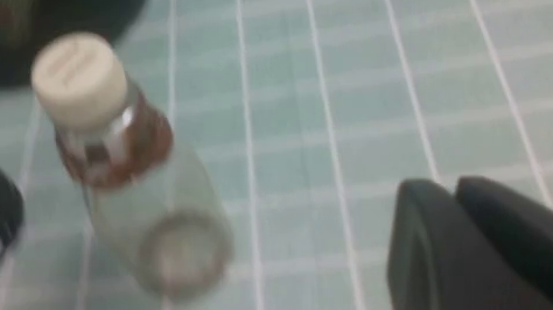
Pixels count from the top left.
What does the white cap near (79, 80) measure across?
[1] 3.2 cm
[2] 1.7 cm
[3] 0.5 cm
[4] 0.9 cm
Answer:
1
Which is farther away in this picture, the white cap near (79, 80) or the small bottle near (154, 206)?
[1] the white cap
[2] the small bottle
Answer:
2
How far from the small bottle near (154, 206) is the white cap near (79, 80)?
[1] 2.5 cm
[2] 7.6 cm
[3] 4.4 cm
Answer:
2
